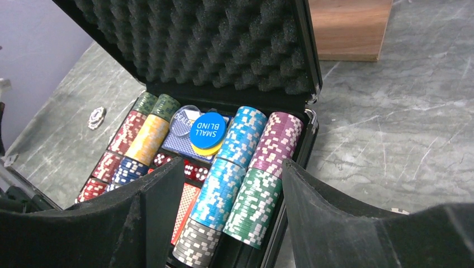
At what distance from the camera does the case at pixel (221, 53) appear?
(A) 40.1 centimetres
(B) 11.8 centimetres
(C) 17.7 centimetres
(D) 26.7 centimetres
(D)

Is the blue disc at pixel (208, 128) more than 11 centimetres in width?
(A) No
(B) Yes
(A)

Not the pixel distance, the real one: how far is the blue disc at pixel (208, 128) from the case at pixel (221, 53)?
(A) 14.6 centimetres
(B) 9.2 centimetres
(B)

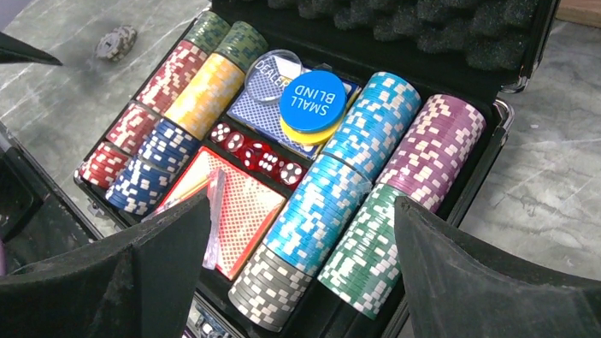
At what distance from the camera does the blue disc at pixel (314, 96) appear?
(A) 12.1 centimetres
(B) 26.7 centimetres
(B)

